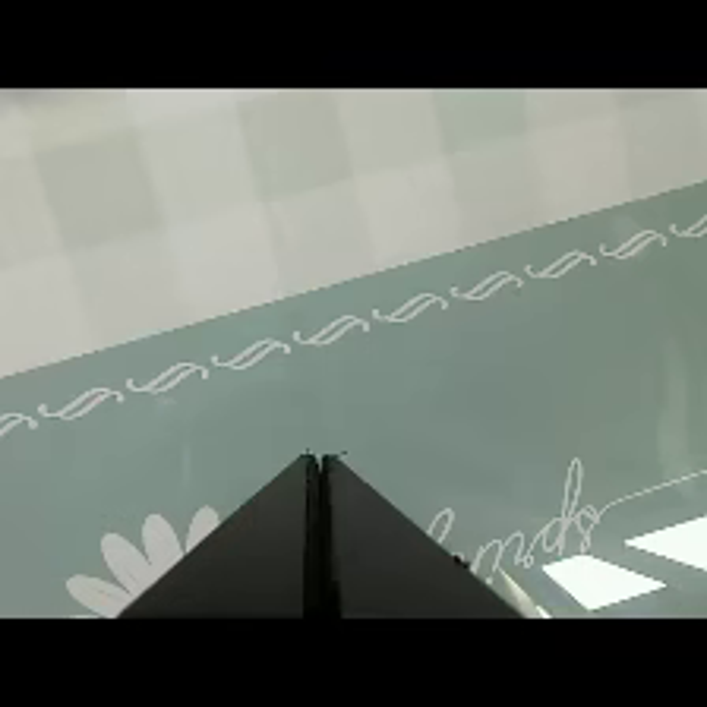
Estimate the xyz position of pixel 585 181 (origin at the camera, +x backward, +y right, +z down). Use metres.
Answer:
(-0.337, 0.114, -0.082)

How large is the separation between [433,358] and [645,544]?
0.146m

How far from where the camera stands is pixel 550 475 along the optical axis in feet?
1.166

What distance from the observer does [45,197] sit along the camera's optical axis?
11.59 inches

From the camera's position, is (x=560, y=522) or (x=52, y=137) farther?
(x=560, y=522)

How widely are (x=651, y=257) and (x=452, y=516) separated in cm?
15.0

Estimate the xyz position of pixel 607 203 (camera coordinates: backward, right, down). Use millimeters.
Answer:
(-341, 125, -73)

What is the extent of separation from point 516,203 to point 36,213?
200 mm

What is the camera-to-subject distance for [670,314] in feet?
1.166

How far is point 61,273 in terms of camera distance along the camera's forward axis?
11.81 inches

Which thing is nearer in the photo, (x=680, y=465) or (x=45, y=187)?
(x=45, y=187)

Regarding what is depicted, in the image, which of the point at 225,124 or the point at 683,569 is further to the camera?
the point at 683,569

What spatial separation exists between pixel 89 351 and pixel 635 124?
0.256 m

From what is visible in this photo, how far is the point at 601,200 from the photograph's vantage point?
0.340 metres

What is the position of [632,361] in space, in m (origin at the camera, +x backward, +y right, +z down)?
(-0.355, 0.142, -0.002)

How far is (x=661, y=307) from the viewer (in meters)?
0.354

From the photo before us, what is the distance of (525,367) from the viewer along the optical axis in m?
0.345

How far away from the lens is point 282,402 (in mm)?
325

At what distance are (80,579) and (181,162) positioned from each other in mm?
178

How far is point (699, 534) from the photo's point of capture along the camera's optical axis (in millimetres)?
376

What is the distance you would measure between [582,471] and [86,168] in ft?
0.842
